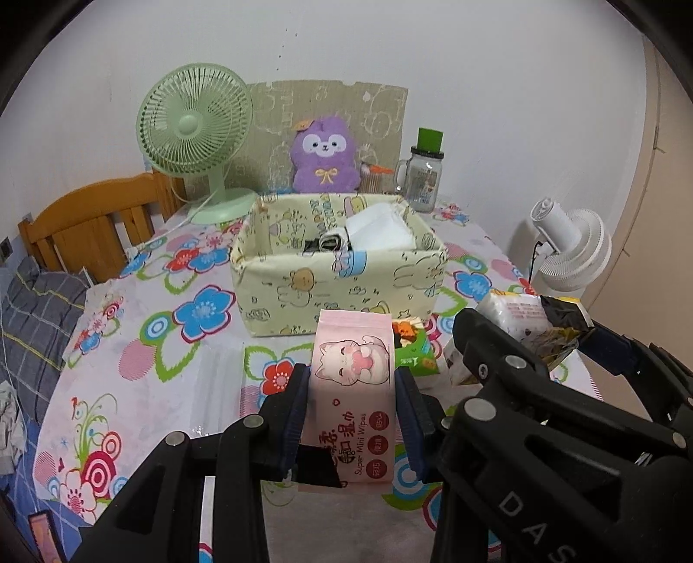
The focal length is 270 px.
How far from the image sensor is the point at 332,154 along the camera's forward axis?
48.5cm

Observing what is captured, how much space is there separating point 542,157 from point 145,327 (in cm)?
103.8

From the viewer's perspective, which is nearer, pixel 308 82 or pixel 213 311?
pixel 213 311

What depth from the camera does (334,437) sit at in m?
0.102

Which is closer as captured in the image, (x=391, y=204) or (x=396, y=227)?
(x=396, y=227)

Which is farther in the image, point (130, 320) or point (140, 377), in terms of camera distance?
point (130, 320)

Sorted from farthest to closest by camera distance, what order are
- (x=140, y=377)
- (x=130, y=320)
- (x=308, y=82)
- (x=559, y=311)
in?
(x=308, y=82) → (x=130, y=320) → (x=140, y=377) → (x=559, y=311)

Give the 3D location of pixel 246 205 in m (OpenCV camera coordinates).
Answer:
(-0.216, -0.205, 0.502)

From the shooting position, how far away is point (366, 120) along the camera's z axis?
524mm

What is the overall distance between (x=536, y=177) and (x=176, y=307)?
974 millimetres

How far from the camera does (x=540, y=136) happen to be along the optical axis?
530mm

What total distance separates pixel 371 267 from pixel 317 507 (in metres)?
0.198

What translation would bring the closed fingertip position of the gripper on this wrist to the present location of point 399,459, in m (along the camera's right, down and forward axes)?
(0.040, 0.091, 0.055)

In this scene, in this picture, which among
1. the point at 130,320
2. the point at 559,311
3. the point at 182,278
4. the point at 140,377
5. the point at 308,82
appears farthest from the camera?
the point at 308,82

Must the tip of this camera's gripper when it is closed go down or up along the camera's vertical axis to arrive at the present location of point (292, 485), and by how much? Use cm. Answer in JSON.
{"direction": "down", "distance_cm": 10.4}

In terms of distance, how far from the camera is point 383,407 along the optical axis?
11.1 centimetres

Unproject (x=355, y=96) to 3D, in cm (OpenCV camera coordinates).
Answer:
(1.3, -47.7, 48.2)

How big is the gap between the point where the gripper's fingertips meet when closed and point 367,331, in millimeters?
23

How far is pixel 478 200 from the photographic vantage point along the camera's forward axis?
2.240 feet

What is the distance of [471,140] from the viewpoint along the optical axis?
56.0cm

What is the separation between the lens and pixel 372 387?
11.6cm

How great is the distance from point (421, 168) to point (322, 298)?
415 mm

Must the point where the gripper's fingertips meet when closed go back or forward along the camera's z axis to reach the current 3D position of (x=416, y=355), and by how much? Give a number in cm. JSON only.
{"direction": "forward", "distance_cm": 10.4}

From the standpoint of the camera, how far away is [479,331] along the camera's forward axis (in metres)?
0.095

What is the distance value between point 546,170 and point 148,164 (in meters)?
1.183

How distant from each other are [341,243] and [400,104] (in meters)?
0.484

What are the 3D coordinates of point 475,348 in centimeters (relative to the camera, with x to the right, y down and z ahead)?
(4.5, 1.6, 8.7)
